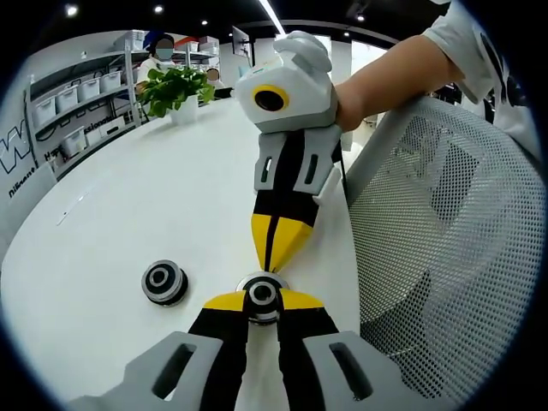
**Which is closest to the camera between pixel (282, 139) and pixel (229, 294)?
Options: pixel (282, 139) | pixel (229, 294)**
pixel (229, 294)

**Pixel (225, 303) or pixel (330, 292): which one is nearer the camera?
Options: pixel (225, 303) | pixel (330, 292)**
pixel (225, 303)

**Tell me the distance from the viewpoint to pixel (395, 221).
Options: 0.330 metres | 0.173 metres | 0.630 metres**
0.173 metres

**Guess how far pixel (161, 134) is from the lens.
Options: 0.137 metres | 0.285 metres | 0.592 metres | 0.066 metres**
0.592 metres

